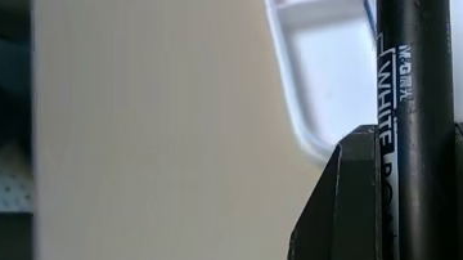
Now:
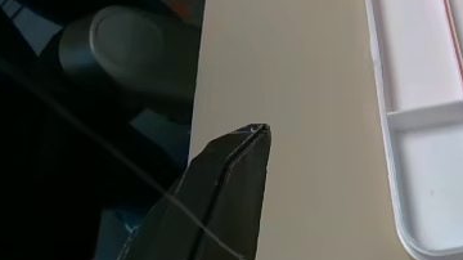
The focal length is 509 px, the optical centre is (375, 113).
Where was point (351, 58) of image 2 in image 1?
out of view
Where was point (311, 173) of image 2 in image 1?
[192, 74]
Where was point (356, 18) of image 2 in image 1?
out of view
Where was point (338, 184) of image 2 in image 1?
[224, 85]
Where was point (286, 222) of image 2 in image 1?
[166, 129]
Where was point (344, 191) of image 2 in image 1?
[231, 92]
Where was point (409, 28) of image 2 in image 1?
out of view
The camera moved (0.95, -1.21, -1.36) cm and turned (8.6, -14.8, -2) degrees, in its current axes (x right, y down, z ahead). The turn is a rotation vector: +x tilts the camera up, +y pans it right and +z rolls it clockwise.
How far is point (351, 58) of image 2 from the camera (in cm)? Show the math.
Same point in image 1: out of view, so can't triangulate
Estimated depth ≈ 24.8 cm
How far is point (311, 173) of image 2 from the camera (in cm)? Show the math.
Same point in image 1: (192, 74)
Lens distortion: small
Corrected for the turn = (192, 74) rotated by (-8.6, 14.8, 2) degrees = (331, 147)
Disparity in y = 147 - 173 = -26 px
Pixels from centre = 147 - 113 = 34 px
Depth = (focal length * move down - pixels from centre * move ahead) / disparity = (509 * (-1.21) - 34 * (-1.36)) / (-26) = (-615.89 - (-46.24)) / (-26) = -569.65 / (-26) = 21.9 cm
